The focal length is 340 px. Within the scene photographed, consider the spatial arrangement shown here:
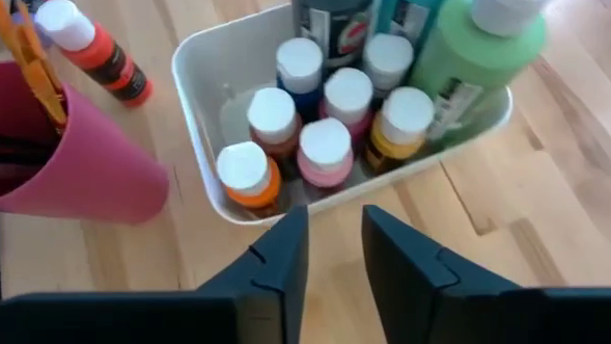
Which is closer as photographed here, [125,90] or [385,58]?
[385,58]

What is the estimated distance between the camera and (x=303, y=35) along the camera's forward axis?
208 millimetres

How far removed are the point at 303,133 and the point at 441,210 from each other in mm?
148

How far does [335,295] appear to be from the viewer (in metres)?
0.255

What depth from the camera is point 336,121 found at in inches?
7.21

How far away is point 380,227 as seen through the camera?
88 millimetres

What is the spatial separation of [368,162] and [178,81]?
143mm

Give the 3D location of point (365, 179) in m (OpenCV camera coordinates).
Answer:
(0.049, 0.006, 0.274)

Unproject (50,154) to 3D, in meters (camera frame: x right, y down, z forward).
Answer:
(-0.162, -0.011, 0.216)

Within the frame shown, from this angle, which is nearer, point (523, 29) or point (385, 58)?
point (523, 29)

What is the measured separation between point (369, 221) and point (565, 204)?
252mm

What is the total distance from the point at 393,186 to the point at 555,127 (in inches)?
5.90

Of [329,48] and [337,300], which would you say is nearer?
[329,48]

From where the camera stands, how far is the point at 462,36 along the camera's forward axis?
152 mm

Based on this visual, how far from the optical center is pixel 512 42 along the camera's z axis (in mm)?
147

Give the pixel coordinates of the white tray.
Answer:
(203,183)

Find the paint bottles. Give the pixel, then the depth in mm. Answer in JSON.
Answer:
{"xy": [327, 146], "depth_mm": 179}

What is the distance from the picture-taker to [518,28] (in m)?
0.140

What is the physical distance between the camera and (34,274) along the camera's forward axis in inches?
10.67
